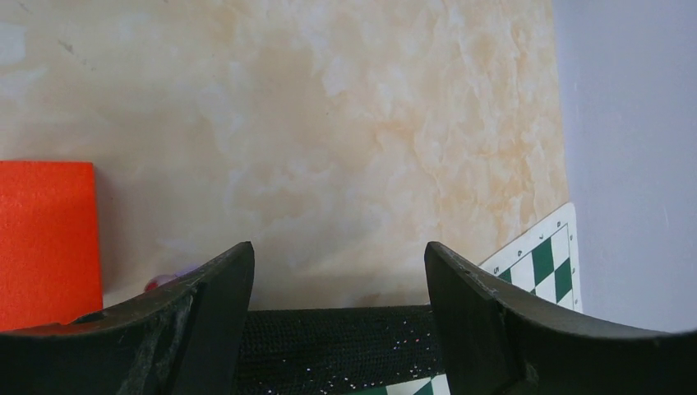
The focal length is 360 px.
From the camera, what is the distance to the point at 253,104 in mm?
161

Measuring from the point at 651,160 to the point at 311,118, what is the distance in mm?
328

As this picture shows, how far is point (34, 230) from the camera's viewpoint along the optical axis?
0.327 feet

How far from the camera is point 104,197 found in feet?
0.427

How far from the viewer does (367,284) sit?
0.683 feet

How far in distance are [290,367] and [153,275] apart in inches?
2.79

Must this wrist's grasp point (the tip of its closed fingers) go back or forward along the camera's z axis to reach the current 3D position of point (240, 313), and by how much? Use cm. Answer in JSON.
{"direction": "back", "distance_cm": 2.2}

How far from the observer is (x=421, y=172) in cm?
22.9

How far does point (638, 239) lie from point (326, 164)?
1.131ft

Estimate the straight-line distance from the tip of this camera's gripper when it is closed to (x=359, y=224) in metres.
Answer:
0.054

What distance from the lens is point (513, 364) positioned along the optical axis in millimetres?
72

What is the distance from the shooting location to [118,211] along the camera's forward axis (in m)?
0.133

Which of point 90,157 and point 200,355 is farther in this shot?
point 90,157

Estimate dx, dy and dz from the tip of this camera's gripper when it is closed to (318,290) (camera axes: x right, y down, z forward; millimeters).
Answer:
(-12, 27, 39)

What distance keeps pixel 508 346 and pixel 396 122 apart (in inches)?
6.28

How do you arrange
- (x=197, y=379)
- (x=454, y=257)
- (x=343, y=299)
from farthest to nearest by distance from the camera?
(x=343, y=299), (x=454, y=257), (x=197, y=379)

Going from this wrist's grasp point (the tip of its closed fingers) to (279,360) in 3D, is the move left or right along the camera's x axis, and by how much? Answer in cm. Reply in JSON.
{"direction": "left", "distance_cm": 2.7}

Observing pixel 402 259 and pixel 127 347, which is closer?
pixel 127 347

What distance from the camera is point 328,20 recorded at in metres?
0.182

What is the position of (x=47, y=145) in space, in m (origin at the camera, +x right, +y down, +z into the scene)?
(-0.103, -0.019, 0.120)

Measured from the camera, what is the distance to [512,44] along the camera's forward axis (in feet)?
0.932

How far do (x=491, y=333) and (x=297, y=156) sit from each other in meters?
0.122

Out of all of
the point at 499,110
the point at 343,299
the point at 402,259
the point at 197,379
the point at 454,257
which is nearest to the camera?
the point at 197,379

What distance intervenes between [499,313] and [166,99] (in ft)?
0.456

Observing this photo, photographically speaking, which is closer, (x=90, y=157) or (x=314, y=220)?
(x=90, y=157)

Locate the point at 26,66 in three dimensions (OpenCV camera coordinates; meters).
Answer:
(-0.106, -0.044, 0.116)

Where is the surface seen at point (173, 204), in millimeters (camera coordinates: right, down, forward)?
(-72, 2, 144)
